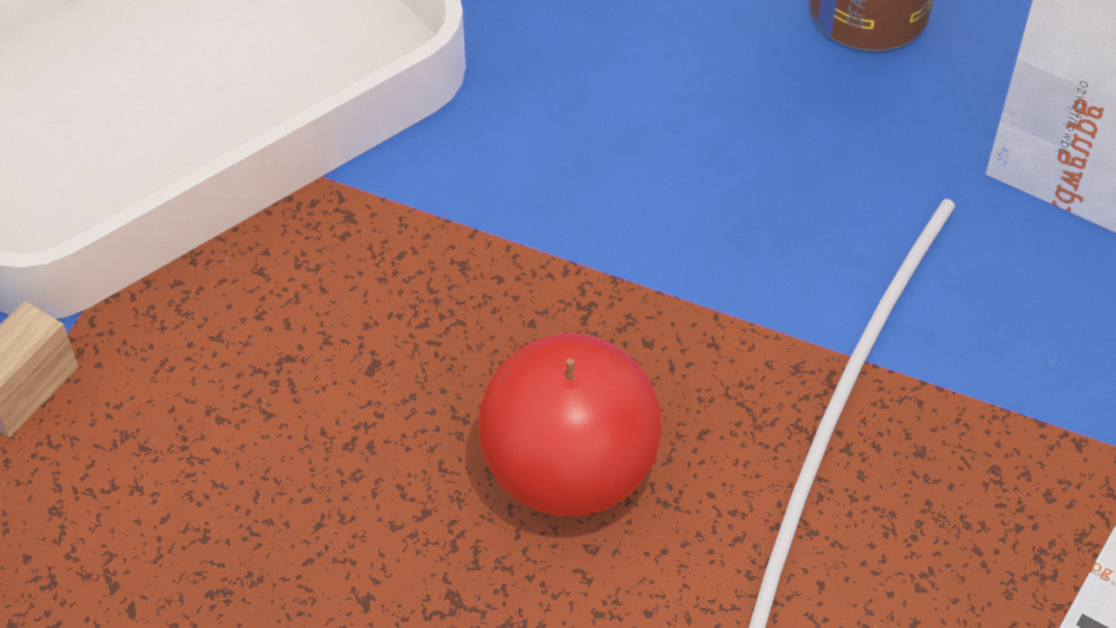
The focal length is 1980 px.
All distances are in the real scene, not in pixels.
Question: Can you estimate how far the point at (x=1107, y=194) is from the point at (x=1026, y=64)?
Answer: 6.7 cm

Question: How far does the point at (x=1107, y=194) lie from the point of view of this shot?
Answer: 79.0 cm

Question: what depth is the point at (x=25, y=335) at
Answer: 73.8 cm

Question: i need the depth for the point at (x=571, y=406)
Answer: 68.3 cm

